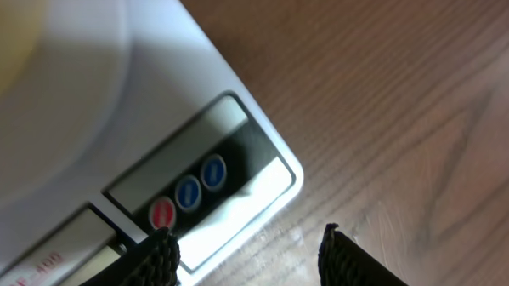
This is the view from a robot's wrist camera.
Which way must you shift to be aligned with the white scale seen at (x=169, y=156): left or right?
Left.
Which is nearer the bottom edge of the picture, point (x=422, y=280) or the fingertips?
Point (x=422, y=280).
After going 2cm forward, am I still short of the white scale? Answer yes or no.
Yes.
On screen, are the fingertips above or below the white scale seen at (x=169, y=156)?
Below.
